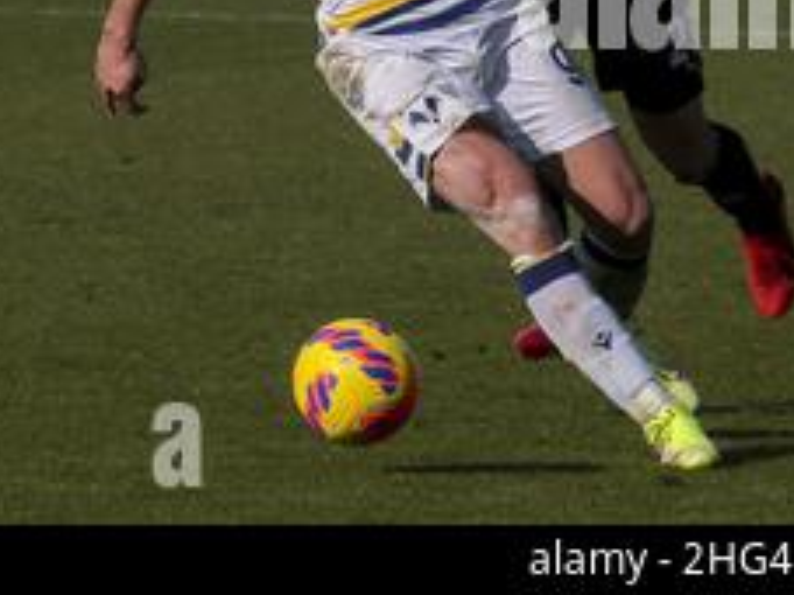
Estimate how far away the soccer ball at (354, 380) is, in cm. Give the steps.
Edges: (290, 380), (418, 380)
Real span ≈ 28.7 cm
Span in pixels = 418 - 290 = 128 px
Focal length ≈ 3990 px
Distance from the camera = focal length * real span / span in pixels = 3990 * 28.7 / 128 = 894.6 cm
